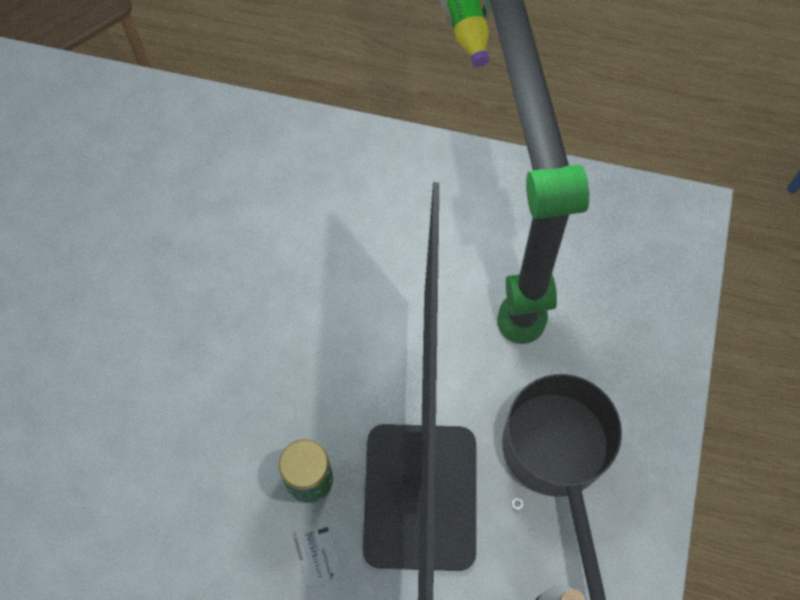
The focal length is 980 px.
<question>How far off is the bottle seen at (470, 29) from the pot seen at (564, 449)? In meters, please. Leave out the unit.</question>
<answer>0.72</answer>
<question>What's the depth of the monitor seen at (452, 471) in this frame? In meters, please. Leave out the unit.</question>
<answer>1.51</answer>
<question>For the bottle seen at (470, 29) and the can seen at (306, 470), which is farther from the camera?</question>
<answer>bottle</answer>
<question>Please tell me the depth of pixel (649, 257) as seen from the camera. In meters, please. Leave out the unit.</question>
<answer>1.66</answer>
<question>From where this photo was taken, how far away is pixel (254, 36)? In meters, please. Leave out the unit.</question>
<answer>2.84</answer>
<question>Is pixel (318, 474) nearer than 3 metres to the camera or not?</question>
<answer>yep</answer>
